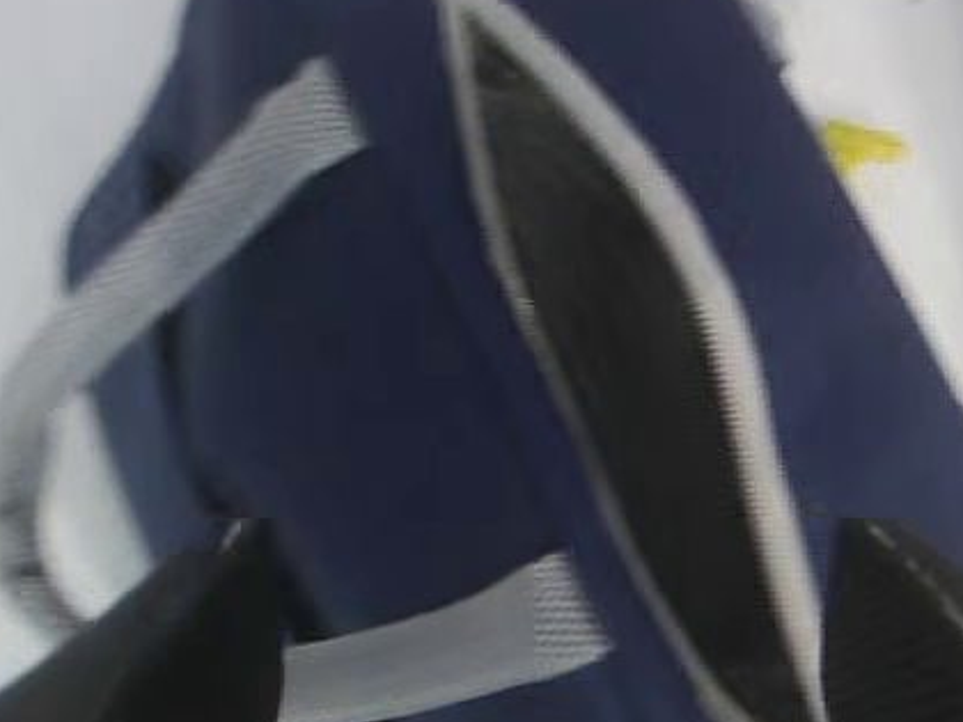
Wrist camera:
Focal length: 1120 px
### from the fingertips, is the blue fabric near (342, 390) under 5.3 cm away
nope

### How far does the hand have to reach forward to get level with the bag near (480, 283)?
9 cm.

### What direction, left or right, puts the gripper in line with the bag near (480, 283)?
For the bag near (480, 283), it's left.

